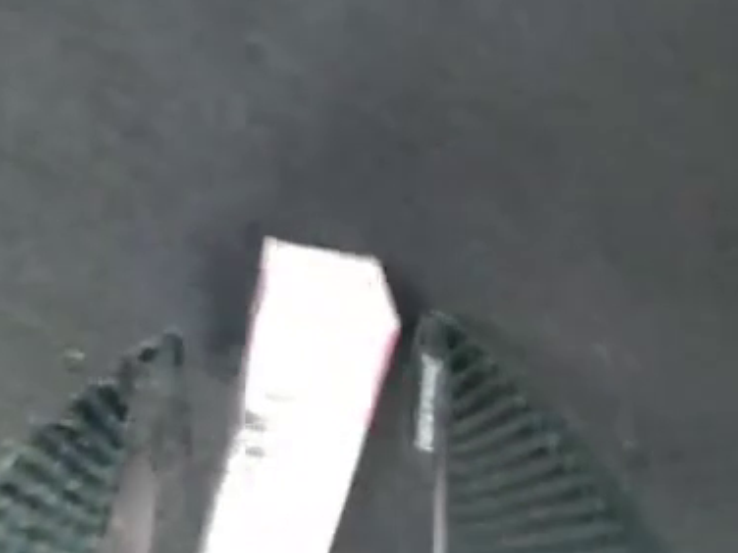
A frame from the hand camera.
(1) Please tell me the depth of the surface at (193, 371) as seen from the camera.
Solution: 5.2 in
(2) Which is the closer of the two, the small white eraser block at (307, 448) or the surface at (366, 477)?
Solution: the small white eraser block at (307, 448)
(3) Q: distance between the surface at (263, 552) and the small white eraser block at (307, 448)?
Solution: 0.8 in
